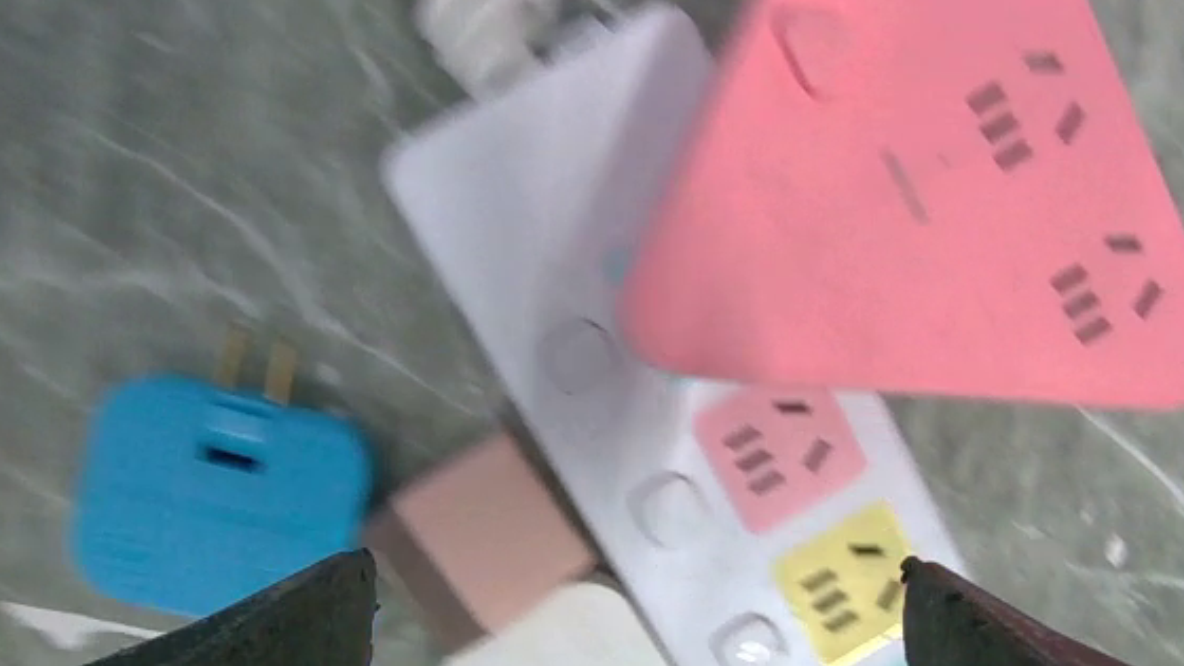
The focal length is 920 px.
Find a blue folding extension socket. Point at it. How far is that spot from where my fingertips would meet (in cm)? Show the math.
Where the fingertips would meet: at (634, 576), depth ≈ 14.9 cm
Blue folding extension socket: at (229, 474), depth ≈ 22.0 cm
Ahead = object depth - fingertip depth = 22.0 - 14.9 = 7.1 cm
Right of the fingertips ≈ -10.1 cm
Down from the fingertips ≈ -1.6 cm
Distance = √(ahead² + right² + down²) = √(7.1² + (-10.1)² + (-1.6)²) = 12.4 cm
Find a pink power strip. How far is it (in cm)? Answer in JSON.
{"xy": [920, 239], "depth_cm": 18.8}
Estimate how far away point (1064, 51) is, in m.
0.19
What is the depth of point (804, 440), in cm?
22.4
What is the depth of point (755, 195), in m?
0.18
